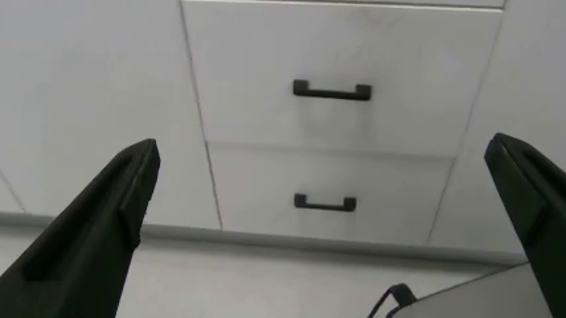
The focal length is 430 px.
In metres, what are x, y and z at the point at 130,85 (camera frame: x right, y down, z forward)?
(-0.209, -0.101, 0.604)

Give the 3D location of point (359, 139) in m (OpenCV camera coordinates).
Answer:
(0.109, -0.028, 0.623)

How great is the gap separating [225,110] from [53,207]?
0.411m

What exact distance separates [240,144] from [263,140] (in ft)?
0.124

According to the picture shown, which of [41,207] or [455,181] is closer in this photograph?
[455,181]

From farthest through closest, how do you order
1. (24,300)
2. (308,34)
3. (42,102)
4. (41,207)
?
1. (41,207)
2. (42,102)
3. (308,34)
4. (24,300)

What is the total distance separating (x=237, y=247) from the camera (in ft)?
2.836

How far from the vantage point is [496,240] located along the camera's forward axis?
0.728 meters

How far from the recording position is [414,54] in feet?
1.742

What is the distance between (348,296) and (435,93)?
423mm

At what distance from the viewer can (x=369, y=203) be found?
704 millimetres

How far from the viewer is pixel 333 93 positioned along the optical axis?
1.840 feet

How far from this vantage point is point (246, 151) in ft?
2.165

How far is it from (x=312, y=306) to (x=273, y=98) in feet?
1.338

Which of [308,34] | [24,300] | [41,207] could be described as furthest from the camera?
[41,207]

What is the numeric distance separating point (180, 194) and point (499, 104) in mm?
505

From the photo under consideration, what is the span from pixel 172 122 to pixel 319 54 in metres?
0.238

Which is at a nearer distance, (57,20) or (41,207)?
(57,20)

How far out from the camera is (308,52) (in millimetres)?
546

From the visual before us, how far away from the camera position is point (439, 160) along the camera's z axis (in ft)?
2.073

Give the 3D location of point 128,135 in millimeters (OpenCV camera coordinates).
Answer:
(-233, -35, 663)

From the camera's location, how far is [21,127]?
0.675 metres

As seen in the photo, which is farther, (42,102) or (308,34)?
(42,102)
